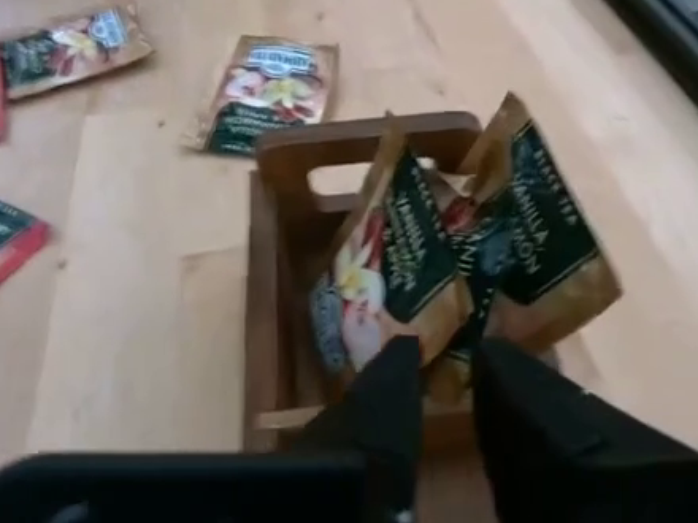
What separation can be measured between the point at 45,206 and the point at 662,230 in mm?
260

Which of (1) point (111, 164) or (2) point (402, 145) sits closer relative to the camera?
(2) point (402, 145)

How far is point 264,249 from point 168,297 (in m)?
0.065

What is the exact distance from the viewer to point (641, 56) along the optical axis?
0.876ft

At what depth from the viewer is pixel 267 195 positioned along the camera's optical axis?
0.532 feet

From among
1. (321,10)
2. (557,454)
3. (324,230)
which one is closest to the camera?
(557,454)

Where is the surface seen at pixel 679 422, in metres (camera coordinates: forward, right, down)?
(0.156, 0.107, 0.052)

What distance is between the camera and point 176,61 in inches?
11.27

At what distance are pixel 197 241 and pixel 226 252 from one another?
1.4cm

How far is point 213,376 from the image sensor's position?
0.587 feet

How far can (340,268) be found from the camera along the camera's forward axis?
0.141m

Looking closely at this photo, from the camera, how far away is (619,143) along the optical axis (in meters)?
0.230

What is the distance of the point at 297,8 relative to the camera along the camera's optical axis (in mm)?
310

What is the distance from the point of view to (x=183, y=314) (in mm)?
194

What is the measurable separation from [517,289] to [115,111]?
23.1cm

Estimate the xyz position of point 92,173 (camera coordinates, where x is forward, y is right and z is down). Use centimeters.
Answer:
(23.9, -11.4, -3.9)

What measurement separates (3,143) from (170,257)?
0.379 feet

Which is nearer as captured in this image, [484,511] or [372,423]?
[372,423]

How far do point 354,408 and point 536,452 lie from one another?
2.5cm

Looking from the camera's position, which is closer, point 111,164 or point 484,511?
point 484,511

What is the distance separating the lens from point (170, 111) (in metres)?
0.261

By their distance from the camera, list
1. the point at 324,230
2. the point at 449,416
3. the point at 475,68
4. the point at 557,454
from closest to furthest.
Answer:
the point at 557,454
the point at 449,416
the point at 324,230
the point at 475,68

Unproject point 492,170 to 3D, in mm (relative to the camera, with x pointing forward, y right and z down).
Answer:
(127, 36, -23)
